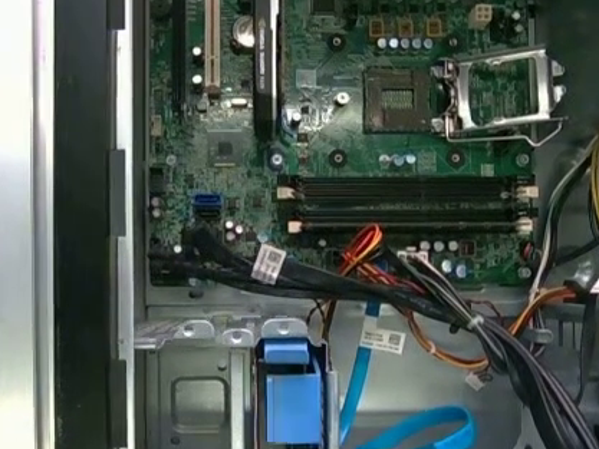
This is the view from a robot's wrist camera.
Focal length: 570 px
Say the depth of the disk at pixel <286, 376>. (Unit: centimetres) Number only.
21.5

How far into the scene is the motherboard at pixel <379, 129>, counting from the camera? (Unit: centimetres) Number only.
36.8

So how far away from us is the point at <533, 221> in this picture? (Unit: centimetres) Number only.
37.2

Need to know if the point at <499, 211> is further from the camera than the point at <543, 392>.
yes

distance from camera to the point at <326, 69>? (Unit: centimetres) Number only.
37.2

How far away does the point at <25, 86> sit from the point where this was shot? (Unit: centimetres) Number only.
37.2

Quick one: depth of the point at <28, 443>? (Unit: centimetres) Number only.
35.2

